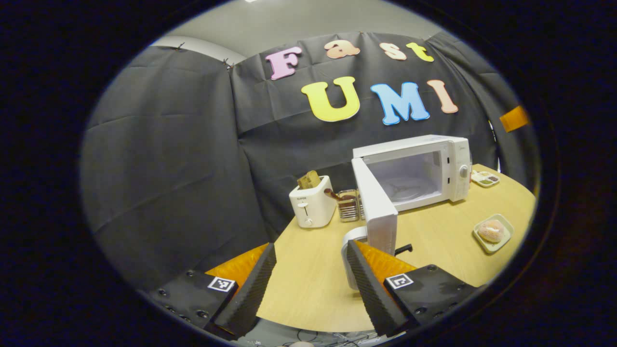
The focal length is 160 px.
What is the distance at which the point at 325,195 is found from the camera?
588 mm

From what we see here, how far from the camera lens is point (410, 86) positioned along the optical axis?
689mm

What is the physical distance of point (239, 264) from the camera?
0.092 meters

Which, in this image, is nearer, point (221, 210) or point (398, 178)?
point (398, 178)

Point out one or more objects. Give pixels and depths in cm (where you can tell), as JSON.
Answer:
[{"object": "wire holder", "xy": [349, 204]}, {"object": "white microwave", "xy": [436, 166], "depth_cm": 41.8}, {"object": "white toaster", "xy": [312, 202], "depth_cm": 54.7}, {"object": "white handle", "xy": [356, 233]}]

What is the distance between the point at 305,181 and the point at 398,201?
0.373 metres

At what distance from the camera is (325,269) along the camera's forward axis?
344 millimetres

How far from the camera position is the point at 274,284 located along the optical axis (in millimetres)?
314

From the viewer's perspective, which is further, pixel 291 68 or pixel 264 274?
pixel 291 68

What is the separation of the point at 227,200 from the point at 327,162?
61.1 centimetres

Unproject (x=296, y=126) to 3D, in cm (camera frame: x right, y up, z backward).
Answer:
(-7.1, 33.6, -87.0)

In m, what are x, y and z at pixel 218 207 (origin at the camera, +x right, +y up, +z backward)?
(-0.461, -0.187, -0.685)

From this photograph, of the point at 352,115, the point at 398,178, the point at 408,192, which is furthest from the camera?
the point at 352,115

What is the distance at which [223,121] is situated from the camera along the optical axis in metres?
0.782

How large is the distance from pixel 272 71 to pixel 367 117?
0.769 meters

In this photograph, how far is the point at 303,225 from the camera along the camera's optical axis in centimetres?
58.6

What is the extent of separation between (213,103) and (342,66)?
876 mm

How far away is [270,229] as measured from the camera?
3.395 feet
